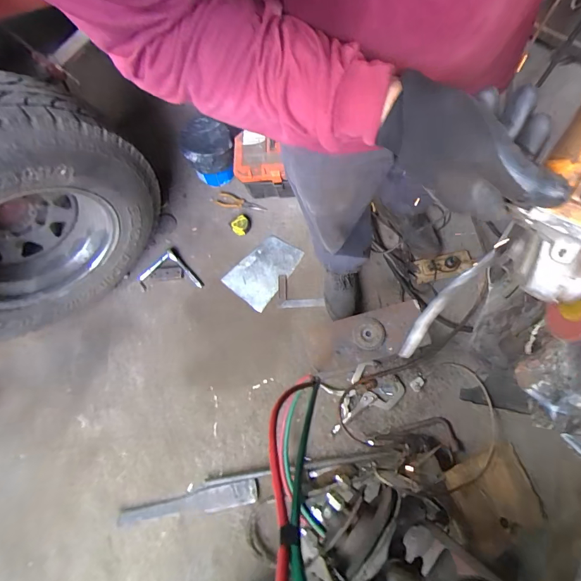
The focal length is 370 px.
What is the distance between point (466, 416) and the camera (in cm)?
112.5

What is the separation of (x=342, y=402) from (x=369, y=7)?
1.07 m

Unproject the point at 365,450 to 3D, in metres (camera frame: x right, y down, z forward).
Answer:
(0.228, 0.466, 1.128)

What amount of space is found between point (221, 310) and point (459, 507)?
0.92 m

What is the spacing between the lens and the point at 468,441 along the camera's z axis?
1095 mm

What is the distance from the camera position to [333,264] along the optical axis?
3.657 feet

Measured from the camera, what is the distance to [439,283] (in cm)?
118.6

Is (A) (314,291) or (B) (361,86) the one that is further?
(A) (314,291)

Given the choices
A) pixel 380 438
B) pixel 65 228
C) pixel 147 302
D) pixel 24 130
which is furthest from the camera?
pixel 147 302

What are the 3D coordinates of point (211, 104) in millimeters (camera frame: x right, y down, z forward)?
(-69, -165, 319)

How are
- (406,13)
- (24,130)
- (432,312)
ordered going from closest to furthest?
(406,13), (432,312), (24,130)

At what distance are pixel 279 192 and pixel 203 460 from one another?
91.7cm

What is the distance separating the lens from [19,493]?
116.3cm

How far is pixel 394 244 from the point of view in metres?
1.33

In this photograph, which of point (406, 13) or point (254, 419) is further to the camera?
point (254, 419)

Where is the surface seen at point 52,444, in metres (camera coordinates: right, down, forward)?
(-0.712, 0.456, 1.237)

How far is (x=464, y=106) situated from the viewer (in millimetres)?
237

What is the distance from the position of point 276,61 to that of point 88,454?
1305 mm

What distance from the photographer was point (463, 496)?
1.00 metres

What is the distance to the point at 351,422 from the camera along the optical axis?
116.1 centimetres

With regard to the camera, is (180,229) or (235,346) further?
(180,229)

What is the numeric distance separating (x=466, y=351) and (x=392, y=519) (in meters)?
0.70

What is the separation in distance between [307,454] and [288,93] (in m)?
1.09
